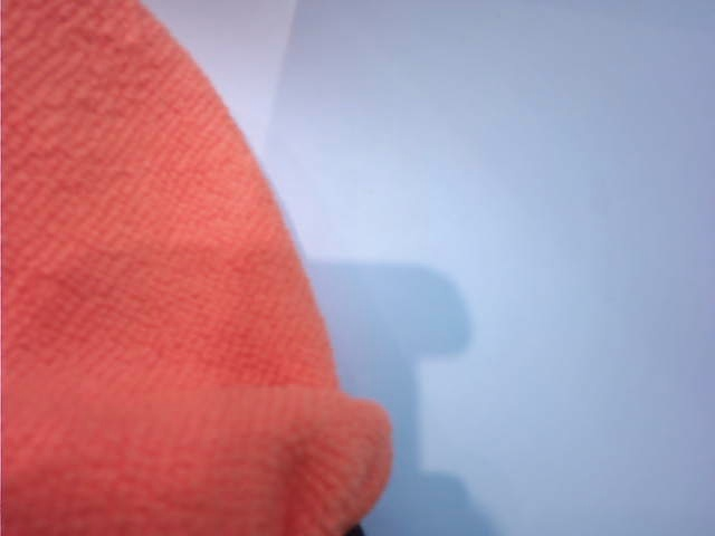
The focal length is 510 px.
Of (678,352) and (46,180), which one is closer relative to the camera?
(46,180)

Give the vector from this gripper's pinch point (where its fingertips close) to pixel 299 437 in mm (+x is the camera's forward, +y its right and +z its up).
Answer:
(2, -3, 4)

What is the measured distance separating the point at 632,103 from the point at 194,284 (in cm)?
15.0

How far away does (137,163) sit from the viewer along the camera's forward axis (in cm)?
12.3

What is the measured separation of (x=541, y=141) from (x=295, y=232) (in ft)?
0.271

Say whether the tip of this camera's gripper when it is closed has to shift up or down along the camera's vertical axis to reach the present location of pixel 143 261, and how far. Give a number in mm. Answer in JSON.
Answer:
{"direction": "up", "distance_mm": 38}

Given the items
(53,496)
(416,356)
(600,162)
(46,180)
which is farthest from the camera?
(600,162)

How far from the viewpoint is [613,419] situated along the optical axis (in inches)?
5.83

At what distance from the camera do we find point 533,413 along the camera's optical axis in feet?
0.468

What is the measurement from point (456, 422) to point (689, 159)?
12.0 centimetres

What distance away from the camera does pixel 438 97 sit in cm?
15.3

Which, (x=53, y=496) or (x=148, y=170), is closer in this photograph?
(x=53, y=496)

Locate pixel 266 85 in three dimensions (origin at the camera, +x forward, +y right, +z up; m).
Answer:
(0.141, -0.027, 0.050)

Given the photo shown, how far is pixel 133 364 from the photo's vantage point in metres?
0.112

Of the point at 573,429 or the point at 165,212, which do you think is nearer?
the point at 165,212

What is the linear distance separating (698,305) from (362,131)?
119mm

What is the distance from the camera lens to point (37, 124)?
0.112 meters

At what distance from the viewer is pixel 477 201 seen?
150 millimetres

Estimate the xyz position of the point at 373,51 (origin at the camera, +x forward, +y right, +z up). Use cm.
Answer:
(15.1, 0.3, 6.3)

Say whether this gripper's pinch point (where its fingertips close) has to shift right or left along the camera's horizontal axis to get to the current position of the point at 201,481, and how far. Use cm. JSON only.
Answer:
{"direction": "left", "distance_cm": 1.9}

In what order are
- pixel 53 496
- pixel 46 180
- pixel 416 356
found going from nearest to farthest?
pixel 53 496 → pixel 46 180 → pixel 416 356

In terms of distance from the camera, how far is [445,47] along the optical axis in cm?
15.6

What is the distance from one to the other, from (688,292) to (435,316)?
0.086m

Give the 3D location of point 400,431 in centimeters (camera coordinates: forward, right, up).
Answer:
(13.3, 1.0, -4.3)

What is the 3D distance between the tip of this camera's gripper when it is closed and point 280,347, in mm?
32

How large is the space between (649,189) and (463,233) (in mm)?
68

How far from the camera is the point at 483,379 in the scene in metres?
0.141
